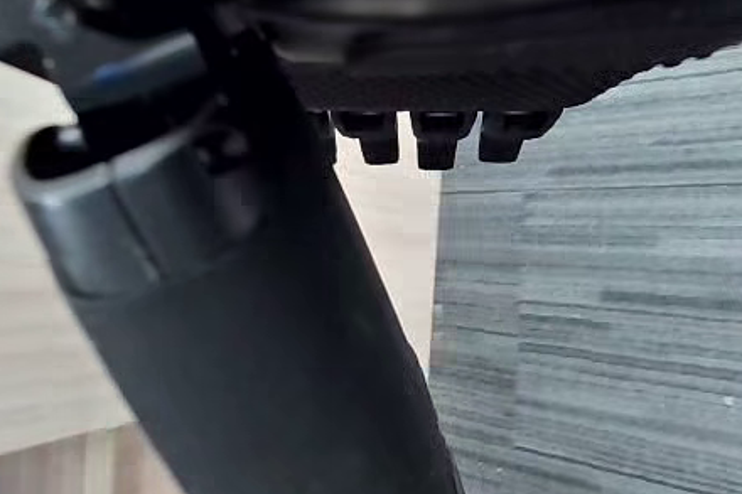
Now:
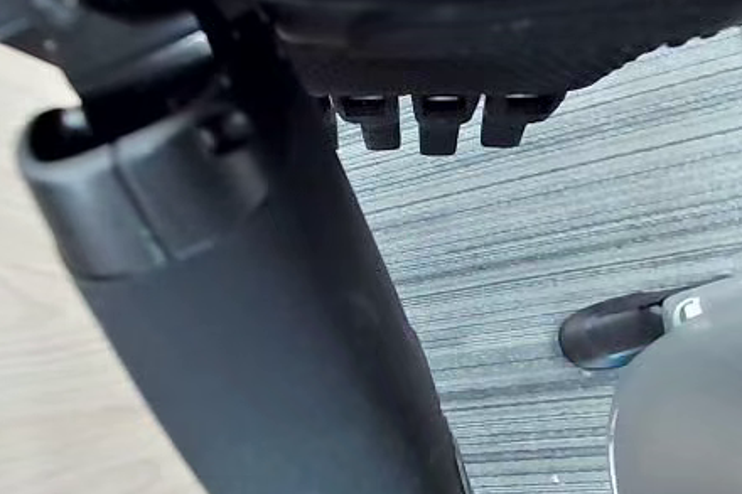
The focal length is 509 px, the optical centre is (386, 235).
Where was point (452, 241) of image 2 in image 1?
[662, 132]
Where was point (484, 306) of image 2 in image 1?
[688, 207]
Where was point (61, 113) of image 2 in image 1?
on the gripper
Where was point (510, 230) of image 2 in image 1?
out of view
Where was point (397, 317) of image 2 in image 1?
on the gripper
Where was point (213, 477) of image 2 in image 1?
on the gripper
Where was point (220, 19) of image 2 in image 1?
on the gripper
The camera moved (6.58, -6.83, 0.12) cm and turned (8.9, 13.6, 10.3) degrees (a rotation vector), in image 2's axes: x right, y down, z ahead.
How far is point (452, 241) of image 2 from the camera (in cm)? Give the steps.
Match in image 1: (662, 132)
Lens distortion: small
Without the rotation = (662, 132) rotated by (-8.9, -13.6, -10.3) degrees = (504, 186)
Parallax in y = 186 - 241 = -55 px
Pixels from centre = 186 - 235 = -49 px
Depth = (focal length × move down - pixels from centre × move ahead) / parallax = (509 × (-6.83) - (-49) × 0.12) / (-55) = (-3476.47 - (-5.88)) / (-55) = -3470.59 / (-55) = 63.1 cm
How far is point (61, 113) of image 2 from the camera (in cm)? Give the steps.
Match in image 1: it moves with the camera, so can't triangulate
Depth by eye ≈ 5.2 cm
